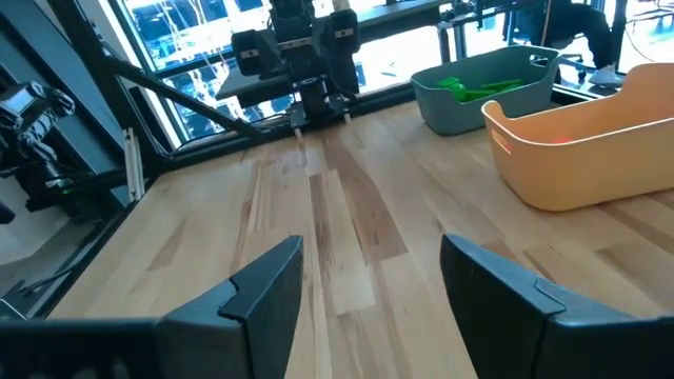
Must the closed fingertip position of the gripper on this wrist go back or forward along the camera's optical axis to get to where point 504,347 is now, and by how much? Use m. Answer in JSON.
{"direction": "back", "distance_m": 0.038}

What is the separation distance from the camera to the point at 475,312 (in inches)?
3.25

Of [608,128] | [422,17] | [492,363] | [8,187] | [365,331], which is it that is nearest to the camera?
[492,363]

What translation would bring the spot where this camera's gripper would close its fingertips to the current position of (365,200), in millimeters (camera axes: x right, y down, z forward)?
(19, -6, 322)

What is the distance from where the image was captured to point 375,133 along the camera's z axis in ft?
2.056

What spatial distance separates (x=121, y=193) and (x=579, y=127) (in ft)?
2.727

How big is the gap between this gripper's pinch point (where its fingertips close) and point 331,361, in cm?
17.6

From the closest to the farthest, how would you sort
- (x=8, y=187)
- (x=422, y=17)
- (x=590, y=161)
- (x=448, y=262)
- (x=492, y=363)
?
(x=492, y=363), (x=448, y=262), (x=590, y=161), (x=8, y=187), (x=422, y=17)

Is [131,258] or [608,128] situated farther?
[131,258]

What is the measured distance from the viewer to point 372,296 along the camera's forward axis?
0.960ft

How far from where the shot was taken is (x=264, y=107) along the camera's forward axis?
0.944 m

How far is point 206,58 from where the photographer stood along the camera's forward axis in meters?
3.574

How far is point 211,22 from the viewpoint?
341.1cm

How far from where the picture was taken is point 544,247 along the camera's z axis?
292mm

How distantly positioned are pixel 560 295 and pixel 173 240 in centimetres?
48.5

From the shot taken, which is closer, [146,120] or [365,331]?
[365,331]

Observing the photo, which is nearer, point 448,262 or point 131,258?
point 448,262

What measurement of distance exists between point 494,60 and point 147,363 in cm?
70.4

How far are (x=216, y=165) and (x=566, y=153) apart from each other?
1.970 feet

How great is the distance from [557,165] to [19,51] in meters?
3.023

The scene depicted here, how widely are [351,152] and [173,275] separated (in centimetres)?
32.3

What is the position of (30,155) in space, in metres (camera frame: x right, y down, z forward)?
(-0.649, -0.073, 0.701)

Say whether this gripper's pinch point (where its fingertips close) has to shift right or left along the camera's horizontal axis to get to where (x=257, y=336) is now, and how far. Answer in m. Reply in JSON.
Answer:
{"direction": "left", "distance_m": 0.027}

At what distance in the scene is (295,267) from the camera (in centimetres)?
9.3

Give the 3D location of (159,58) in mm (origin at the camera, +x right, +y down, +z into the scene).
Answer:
(-1933, -1396, 3573)

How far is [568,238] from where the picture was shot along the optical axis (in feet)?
0.967

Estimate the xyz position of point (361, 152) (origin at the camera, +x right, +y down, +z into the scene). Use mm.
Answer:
(32, -64, 566)
